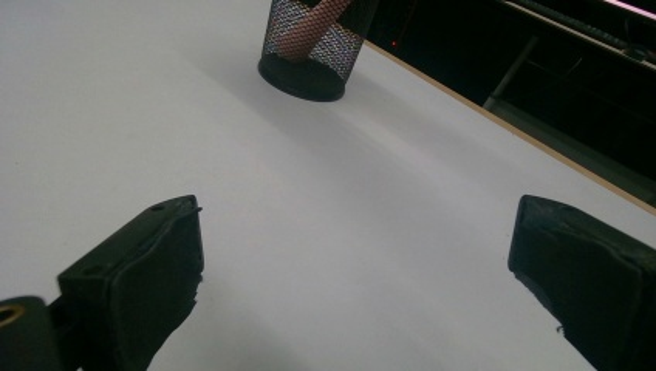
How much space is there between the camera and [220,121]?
22.5 centimetres

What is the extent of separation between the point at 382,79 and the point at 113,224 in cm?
32.2

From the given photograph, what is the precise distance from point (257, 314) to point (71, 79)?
190 millimetres

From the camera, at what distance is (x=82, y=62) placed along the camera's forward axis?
225 mm

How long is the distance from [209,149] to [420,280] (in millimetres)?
141

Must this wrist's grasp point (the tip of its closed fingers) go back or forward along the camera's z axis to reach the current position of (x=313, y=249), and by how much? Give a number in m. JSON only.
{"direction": "forward", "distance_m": 0.056}

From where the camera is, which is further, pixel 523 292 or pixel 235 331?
pixel 523 292

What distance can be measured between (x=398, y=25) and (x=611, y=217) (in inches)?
72.60

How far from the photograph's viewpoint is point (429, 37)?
69.65 inches

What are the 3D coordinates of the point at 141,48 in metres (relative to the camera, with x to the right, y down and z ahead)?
(-0.147, -0.108, 0.264)

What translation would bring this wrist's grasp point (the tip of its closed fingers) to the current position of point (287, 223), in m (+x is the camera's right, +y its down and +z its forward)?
(-0.030, 0.013, 0.064)

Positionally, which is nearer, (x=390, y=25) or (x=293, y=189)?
(x=293, y=189)

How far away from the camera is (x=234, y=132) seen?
0.221m

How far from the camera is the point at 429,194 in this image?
239 millimetres

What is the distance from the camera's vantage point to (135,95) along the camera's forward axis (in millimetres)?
217

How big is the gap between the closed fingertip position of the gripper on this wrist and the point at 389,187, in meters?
0.121

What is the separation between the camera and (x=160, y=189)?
16.6cm

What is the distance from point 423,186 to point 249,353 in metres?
0.168

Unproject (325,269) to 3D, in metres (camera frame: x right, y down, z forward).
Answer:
(-0.001, 0.041, 0.162)

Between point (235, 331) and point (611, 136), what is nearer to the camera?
point (235, 331)

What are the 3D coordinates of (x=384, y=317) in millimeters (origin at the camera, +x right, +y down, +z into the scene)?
(26, 60, 153)

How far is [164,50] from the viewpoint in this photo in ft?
0.898

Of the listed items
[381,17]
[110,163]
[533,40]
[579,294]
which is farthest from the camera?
[381,17]

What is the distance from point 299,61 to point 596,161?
5.278 feet

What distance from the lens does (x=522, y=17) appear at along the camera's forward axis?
921 mm

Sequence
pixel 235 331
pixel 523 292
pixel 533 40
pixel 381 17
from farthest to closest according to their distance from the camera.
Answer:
pixel 381 17
pixel 533 40
pixel 523 292
pixel 235 331

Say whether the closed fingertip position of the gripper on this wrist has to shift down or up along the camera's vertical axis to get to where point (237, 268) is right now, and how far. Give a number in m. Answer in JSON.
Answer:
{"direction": "down", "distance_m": 0.030}
